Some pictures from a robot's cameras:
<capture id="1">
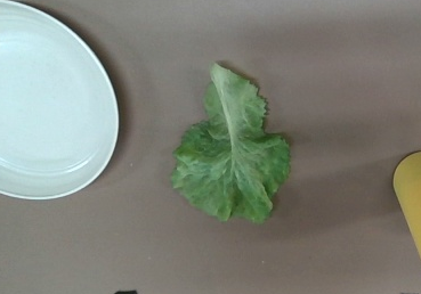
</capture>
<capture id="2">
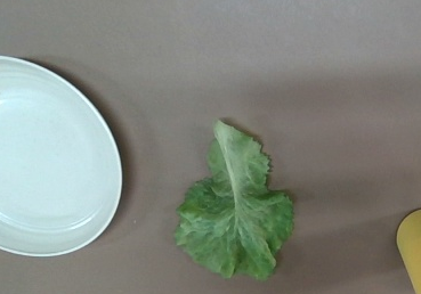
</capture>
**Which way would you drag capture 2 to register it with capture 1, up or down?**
up

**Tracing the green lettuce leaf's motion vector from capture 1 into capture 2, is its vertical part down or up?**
down

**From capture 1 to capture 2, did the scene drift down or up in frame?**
down

